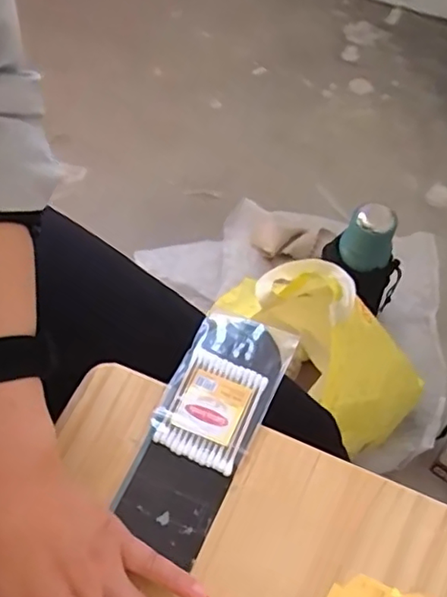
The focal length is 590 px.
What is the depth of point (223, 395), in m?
0.392
